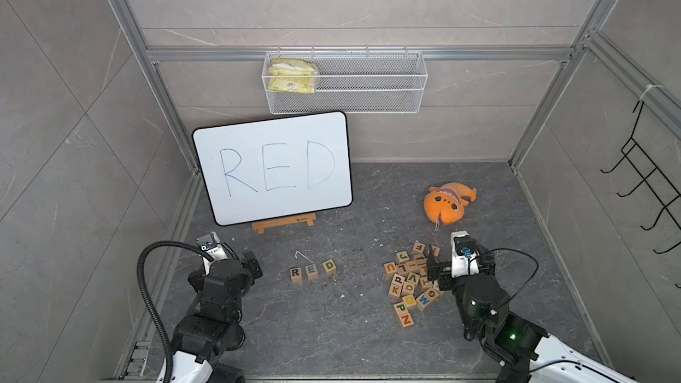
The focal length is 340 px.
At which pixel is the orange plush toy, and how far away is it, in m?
(445, 204), 1.009 m
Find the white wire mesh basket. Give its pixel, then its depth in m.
(394, 87), 0.901 m
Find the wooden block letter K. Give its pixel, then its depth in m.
(395, 292), 0.890 m
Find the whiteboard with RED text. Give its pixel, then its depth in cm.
(253, 171), 94.6 cm
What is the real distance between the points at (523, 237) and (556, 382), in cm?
57.8
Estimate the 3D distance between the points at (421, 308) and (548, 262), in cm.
42.2
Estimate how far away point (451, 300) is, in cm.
90.6
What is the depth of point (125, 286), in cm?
89.4
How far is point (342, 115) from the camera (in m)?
0.930
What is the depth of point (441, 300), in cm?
90.5
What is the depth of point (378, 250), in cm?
100.8
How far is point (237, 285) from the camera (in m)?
0.594
